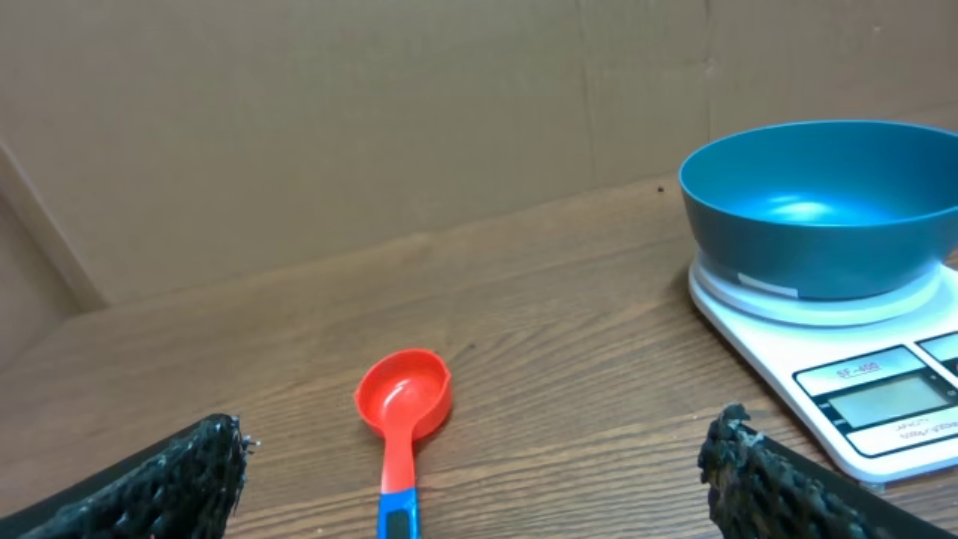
Along the camera's axes (x forward, y right, z down), how many cm is the blue handle from the gripper's fingertips in x, in y, and in z? Make each value positive if it lies on that axis's positive side of the fingertips. -> 17.0, -4.5, 9.3
